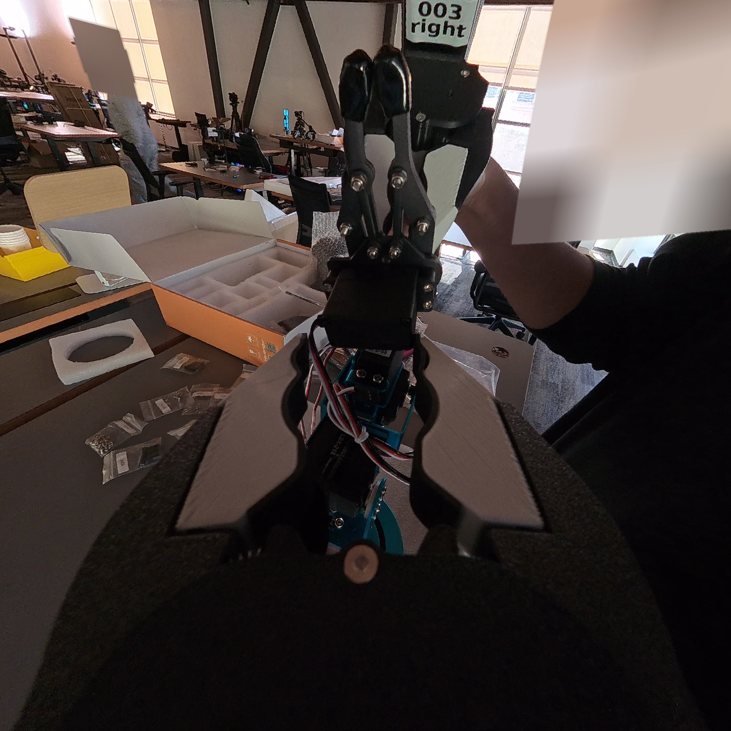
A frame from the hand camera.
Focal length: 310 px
Say the depth of the point at [347, 127]. (Unit: cm) Format: JSON
=> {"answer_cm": 11}
Say the depth of the point at [508, 298]. (Unit: cm) Format: JSON
=> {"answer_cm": 35}
Say the depth of the point at [655, 454]. (Unit: cm) Format: JSON
=> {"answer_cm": 23}
